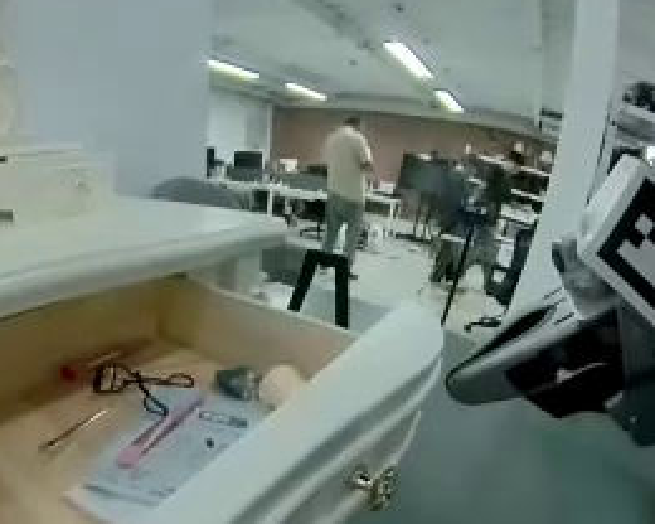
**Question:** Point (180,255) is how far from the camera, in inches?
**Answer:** 13 inches

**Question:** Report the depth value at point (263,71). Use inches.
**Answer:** 219 inches

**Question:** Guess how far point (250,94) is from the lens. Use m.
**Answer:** 5.95 metres

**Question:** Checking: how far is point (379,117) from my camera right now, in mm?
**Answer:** 6997 millimetres

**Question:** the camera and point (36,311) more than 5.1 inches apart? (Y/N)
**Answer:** Y

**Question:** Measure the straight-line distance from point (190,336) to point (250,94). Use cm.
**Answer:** 621 centimetres

